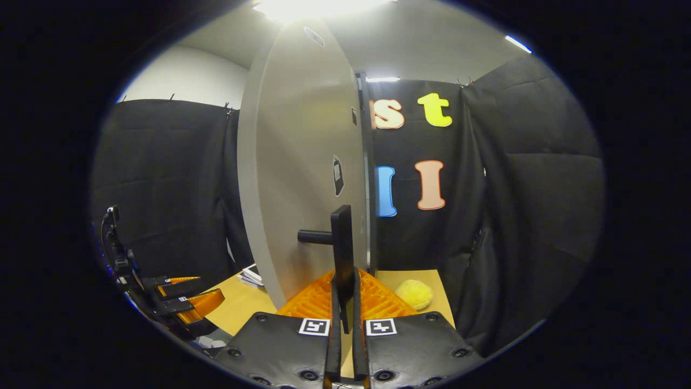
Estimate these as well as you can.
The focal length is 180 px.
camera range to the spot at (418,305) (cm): 47.6
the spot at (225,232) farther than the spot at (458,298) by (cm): 28.6
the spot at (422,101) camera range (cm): 79.6
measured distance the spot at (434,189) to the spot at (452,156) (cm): 24.1
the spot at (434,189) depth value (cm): 84.6
